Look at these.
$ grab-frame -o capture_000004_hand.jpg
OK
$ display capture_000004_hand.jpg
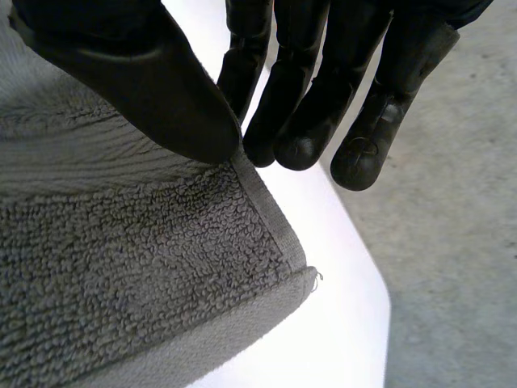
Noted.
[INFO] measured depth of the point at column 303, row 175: 50 cm
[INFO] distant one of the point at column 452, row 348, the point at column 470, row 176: The point at column 452, row 348
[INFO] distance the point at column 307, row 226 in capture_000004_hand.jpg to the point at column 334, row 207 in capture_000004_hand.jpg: 14 cm
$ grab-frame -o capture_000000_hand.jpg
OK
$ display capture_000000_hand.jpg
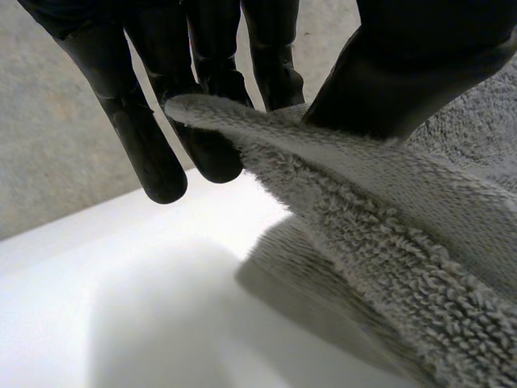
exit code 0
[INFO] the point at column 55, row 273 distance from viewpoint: 33 cm
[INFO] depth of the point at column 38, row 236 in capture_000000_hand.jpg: 43 cm
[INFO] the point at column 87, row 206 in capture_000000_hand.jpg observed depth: 49 cm
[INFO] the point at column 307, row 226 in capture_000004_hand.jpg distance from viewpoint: 44 cm
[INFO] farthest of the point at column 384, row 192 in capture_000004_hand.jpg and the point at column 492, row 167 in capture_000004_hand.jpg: The point at column 384, row 192 in capture_000004_hand.jpg
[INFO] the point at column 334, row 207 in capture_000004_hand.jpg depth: 56 cm
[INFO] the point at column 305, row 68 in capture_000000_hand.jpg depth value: 62 cm
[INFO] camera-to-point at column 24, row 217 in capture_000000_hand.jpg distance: 45 cm
